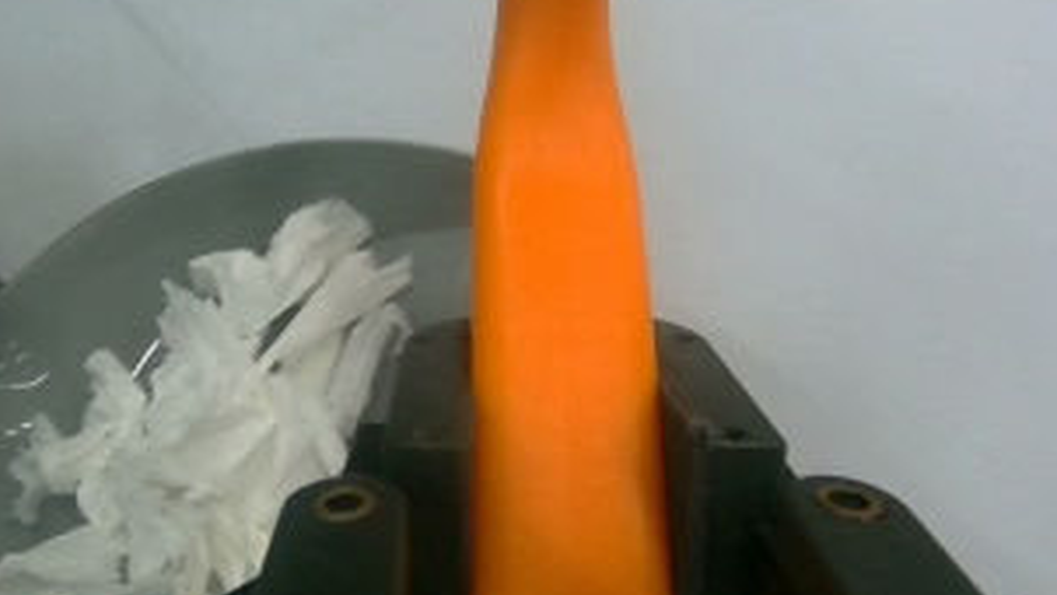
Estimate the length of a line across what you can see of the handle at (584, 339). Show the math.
Real span ≈ 2.1 cm
Endpoints: (474, 339), (652, 339)
Span in pixels = 652 - 474 = 178 px
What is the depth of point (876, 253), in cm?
23.2
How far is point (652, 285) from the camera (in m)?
0.23
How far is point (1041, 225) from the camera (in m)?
0.23
